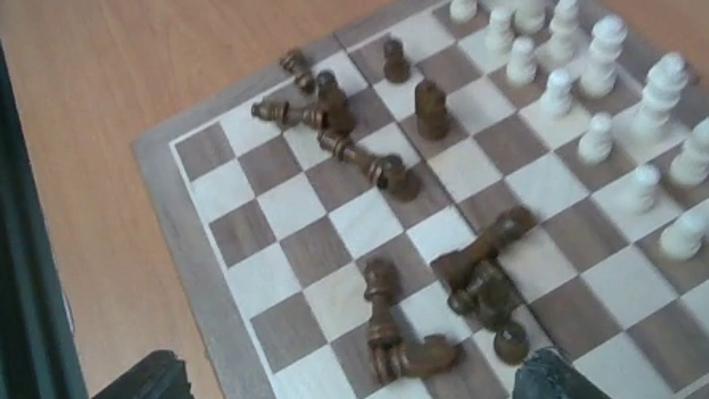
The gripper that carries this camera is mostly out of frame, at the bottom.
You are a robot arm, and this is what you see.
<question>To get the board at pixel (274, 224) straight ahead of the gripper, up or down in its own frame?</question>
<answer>In gripper coordinates, the vertical direction toward the board at pixel (274, 224) is down.</answer>
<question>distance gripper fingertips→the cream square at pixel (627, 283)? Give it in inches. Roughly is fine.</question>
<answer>Estimated at 9 in.</answer>
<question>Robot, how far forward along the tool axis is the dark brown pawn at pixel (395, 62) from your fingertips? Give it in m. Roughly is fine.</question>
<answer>About 0.27 m, forward only.</answer>
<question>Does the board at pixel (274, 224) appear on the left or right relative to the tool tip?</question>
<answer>Hmm, left.</answer>
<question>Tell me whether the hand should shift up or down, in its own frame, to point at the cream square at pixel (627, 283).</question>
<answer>In the tool frame, pointing straight at the cream square at pixel (627, 283) requires the gripper to move down.</answer>
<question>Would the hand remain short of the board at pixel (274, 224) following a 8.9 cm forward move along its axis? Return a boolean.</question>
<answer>True</answer>
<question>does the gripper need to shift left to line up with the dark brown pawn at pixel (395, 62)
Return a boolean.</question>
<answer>False</answer>
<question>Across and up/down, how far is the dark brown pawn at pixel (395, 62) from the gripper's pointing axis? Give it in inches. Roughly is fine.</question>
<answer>It's 1 in to the right and 1 in down in the gripper's frame.</answer>
